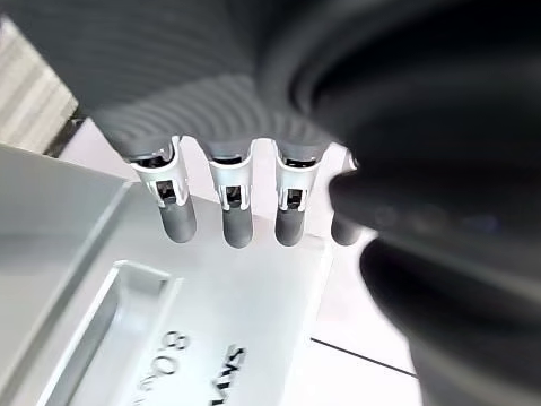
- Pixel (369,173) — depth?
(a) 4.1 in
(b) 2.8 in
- b
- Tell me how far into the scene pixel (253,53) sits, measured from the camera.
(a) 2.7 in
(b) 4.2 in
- a
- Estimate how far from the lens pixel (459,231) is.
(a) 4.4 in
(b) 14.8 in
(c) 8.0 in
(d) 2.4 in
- d
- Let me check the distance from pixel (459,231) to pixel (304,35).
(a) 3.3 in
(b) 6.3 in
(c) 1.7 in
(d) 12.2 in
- c
